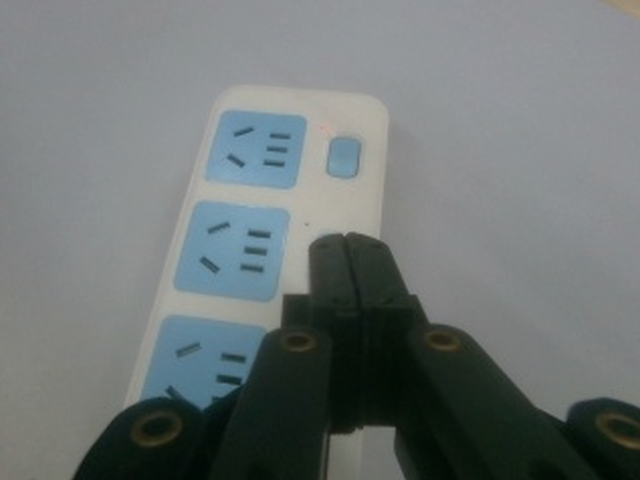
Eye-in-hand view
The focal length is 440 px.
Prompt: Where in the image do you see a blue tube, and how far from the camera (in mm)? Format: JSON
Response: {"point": null, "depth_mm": null}

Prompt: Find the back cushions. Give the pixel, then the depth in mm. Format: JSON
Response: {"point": null, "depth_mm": null}

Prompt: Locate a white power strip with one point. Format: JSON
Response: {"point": [180, 230]}

